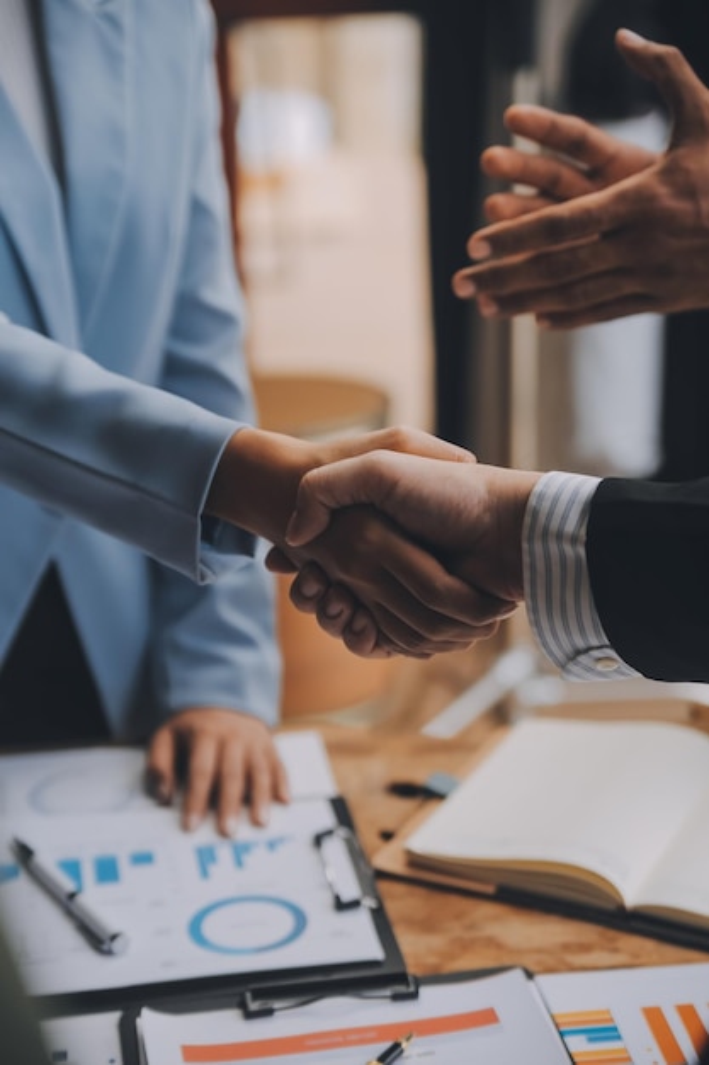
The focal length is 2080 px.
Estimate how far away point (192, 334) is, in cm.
176.4
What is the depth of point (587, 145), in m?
1.685
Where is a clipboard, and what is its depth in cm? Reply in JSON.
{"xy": [283, 977], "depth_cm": 134.1}
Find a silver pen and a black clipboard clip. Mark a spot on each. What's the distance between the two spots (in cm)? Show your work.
Silver pen: pixel (70, 902), depth ≈ 140.6 cm
Black clipboard clip: pixel (289, 1001), depth ≈ 132.4 cm
Difference across the image ≈ 15.8 cm
Depth difference = 140.6 - 132.4 = 8.2 cm
Total distance = sqrt(difference across the image^2 + depth difference^2) = sqrt(15.8^2 + 8.2^2) = 17.8 cm
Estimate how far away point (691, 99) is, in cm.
158.8
